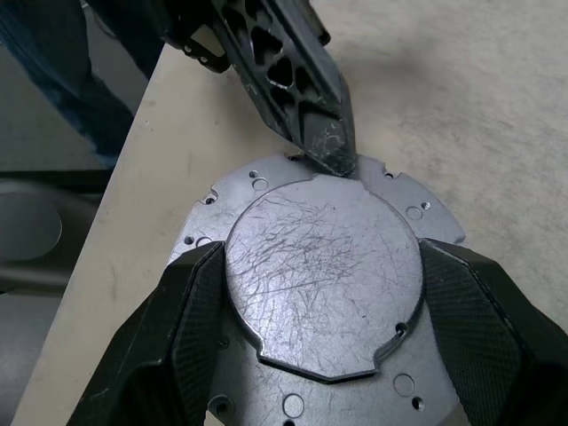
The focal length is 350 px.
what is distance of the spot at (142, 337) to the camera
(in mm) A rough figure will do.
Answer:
62 mm
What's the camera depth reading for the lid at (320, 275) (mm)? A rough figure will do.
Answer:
95 mm
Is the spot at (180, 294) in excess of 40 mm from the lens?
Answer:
Yes
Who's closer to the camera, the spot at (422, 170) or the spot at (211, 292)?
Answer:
The spot at (211, 292)
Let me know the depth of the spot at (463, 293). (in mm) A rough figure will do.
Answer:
76 mm
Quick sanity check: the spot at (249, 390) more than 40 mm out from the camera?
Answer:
Yes
